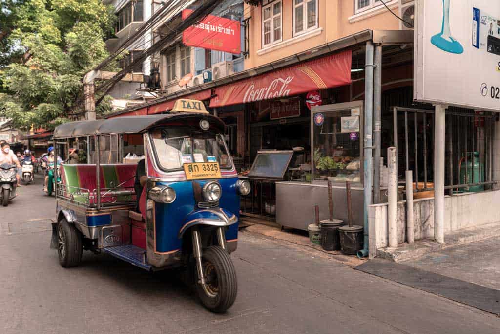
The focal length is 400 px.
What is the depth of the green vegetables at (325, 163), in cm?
768.4
